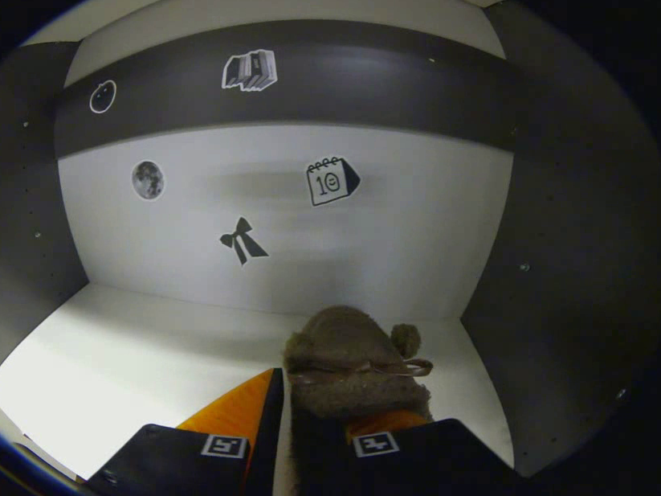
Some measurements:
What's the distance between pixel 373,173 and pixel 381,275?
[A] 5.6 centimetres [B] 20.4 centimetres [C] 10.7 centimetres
[C] 10.7 centimetres
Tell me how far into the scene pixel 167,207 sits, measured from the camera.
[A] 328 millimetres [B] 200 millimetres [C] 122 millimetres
[B] 200 millimetres
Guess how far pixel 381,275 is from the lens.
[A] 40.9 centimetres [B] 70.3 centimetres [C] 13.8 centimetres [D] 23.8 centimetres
[D] 23.8 centimetres
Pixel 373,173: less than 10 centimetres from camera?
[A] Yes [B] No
[B] No
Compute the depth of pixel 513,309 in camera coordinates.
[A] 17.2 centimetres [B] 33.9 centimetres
[A] 17.2 centimetres
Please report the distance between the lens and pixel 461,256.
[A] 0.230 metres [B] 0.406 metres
[A] 0.230 metres
